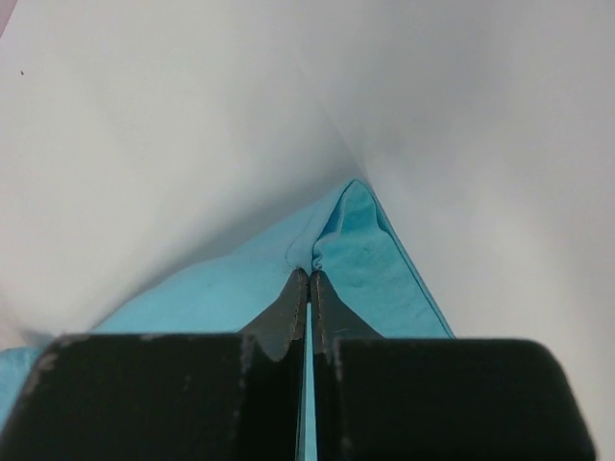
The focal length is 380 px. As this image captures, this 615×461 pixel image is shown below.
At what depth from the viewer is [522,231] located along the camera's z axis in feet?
0.703

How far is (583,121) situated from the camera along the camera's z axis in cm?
18.4

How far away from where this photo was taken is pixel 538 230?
0.210 meters

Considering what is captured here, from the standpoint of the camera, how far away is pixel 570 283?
211 millimetres

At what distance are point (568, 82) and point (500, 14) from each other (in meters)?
0.052

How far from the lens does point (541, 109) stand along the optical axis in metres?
0.190

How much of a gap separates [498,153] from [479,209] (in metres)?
0.037

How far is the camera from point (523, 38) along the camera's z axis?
0.184 meters

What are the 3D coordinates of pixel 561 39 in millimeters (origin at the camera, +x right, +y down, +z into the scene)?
(136, -103, 177)

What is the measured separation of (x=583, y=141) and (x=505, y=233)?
0.066 m

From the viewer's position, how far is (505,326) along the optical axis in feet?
0.776

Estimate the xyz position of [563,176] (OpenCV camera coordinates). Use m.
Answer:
(0.150, -0.034, 0.195)

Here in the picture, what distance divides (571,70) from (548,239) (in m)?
0.095

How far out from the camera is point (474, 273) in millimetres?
235
